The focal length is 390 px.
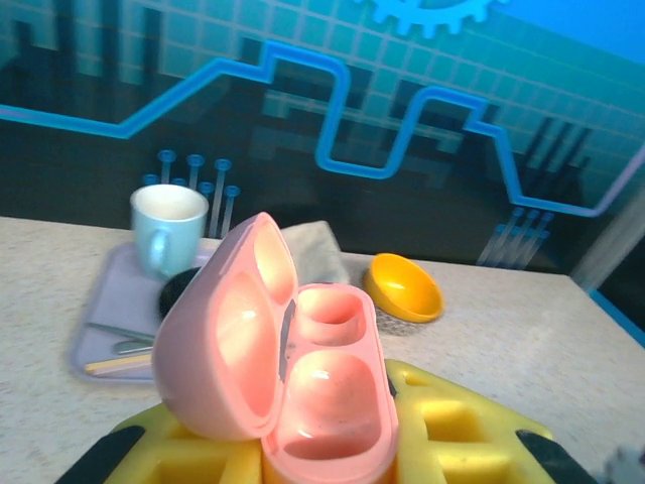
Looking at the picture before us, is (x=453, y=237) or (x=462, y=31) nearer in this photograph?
(x=462, y=31)

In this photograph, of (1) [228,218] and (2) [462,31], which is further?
(1) [228,218]

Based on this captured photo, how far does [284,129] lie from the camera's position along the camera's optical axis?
54.1cm

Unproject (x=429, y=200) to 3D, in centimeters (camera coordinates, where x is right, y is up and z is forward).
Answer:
(18.2, 7.0, 66.6)

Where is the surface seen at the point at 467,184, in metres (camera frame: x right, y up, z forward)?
(0.245, 0.097, 0.664)

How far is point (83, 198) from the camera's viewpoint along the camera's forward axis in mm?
534

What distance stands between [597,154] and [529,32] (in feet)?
0.932

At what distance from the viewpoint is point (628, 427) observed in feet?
1.715

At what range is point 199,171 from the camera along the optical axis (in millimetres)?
550

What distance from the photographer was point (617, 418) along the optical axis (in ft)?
1.733

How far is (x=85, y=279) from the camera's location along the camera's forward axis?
472 millimetres

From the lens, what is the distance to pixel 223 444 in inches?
2.47

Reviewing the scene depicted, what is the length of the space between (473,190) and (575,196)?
22.8 cm

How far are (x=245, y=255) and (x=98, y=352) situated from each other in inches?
15.56

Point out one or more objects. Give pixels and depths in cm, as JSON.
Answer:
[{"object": "open pink case", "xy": [303, 363], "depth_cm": 7.5}]

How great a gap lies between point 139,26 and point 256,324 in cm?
48.5

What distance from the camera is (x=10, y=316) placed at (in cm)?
40.6

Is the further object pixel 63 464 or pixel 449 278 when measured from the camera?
pixel 449 278
